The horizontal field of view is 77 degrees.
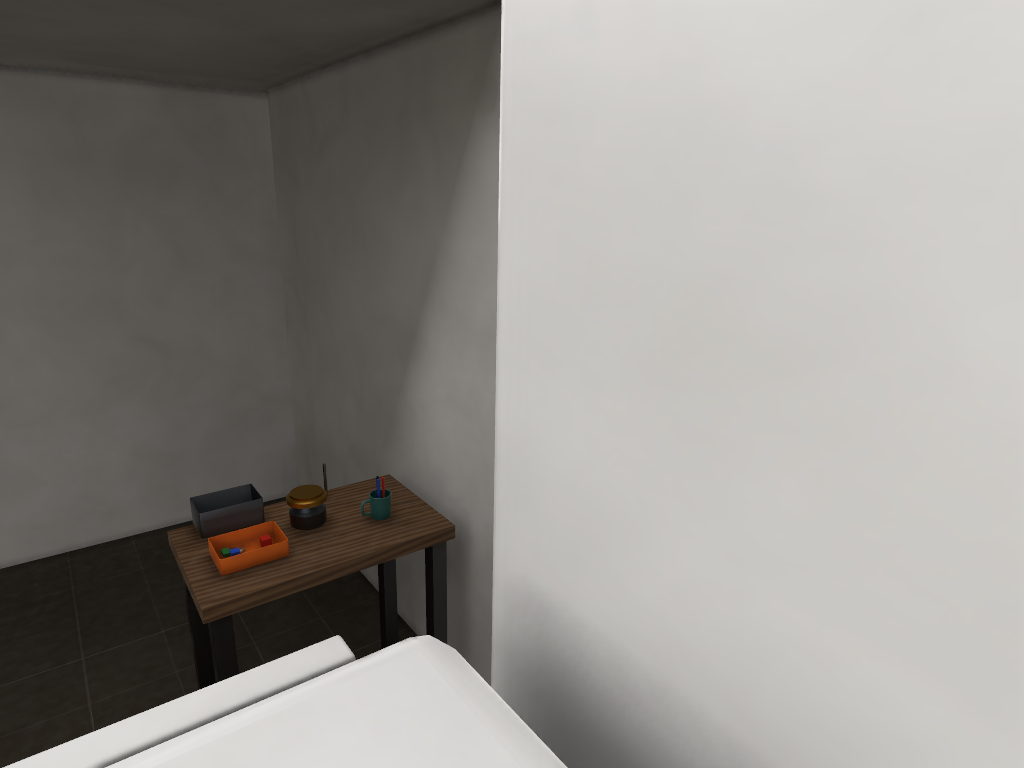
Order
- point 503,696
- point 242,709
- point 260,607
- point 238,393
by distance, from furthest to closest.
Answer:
point 238,393
point 260,607
point 503,696
point 242,709

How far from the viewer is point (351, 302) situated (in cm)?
285.5

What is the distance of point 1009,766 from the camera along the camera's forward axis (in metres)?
0.152

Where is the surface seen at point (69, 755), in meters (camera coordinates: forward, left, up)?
(0.227, 0.157, -0.132)

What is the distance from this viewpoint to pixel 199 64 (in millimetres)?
2691

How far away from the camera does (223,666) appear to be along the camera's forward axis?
181.7 cm

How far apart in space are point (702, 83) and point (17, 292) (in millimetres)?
3727

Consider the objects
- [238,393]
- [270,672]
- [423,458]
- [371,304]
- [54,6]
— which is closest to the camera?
[270,672]

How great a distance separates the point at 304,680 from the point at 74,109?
3634mm

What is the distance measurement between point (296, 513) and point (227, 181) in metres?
2.181

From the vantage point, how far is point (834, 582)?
0.591 feet

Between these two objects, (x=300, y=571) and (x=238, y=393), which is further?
(x=238, y=393)

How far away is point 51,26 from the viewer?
6.887ft

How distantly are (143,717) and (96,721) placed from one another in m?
2.745

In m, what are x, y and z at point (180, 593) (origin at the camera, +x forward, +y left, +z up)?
(3.088, 1.603, -1.013)

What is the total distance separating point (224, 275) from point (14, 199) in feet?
3.131

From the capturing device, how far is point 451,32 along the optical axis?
1927 millimetres

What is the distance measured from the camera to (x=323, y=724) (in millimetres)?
230

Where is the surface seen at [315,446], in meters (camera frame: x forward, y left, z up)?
(3.576, 1.100, -0.350)

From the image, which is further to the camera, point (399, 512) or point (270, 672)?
point (399, 512)

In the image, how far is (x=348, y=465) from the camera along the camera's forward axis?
320.2cm

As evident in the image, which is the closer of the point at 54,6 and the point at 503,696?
the point at 503,696

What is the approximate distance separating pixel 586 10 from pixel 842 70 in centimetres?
9.9
